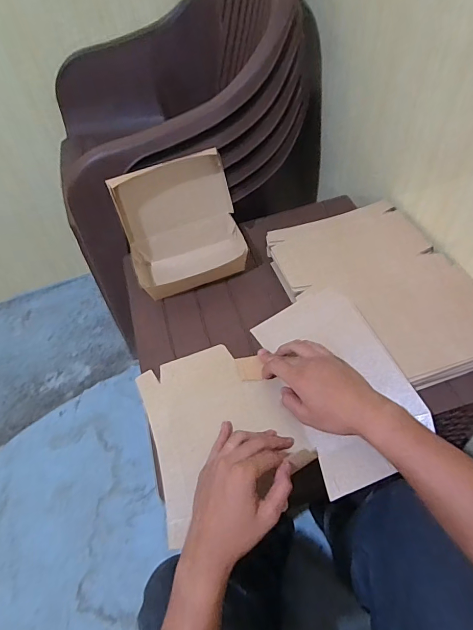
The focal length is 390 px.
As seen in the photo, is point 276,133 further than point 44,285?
No

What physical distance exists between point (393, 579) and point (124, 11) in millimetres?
1337

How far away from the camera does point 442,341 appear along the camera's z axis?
1.713ft

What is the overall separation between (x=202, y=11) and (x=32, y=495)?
1313mm

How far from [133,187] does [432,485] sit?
563 mm

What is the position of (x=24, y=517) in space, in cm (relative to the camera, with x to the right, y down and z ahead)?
(-56.0, 53.7, 100.9)

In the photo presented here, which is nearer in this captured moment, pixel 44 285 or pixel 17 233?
pixel 17 233

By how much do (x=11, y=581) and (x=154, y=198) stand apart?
982 mm

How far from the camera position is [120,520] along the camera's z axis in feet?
3.255

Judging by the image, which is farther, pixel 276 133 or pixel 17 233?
pixel 17 233

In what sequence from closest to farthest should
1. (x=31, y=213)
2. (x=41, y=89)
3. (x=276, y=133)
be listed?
1. (x=276, y=133)
2. (x=41, y=89)
3. (x=31, y=213)

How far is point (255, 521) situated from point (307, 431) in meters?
0.136

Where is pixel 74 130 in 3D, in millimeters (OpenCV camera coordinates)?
(-454, -517, 1080)

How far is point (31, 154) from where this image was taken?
120.2 cm

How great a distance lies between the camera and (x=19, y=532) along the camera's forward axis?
0.990 meters

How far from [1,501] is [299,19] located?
4.351ft

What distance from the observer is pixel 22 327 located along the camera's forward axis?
1418 mm

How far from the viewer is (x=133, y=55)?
3.332ft

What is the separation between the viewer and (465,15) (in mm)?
463

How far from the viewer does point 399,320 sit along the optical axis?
551 mm

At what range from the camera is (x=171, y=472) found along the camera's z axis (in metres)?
0.467

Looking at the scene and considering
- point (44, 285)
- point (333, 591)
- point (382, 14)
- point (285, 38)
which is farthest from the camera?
point (44, 285)

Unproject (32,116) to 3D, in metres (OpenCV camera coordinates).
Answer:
(-0.579, -0.567, 1.097)
